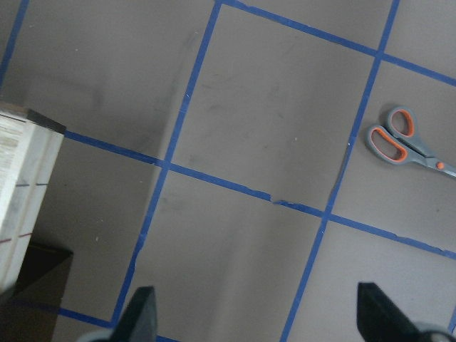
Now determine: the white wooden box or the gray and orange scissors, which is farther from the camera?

the gray and orange scissors

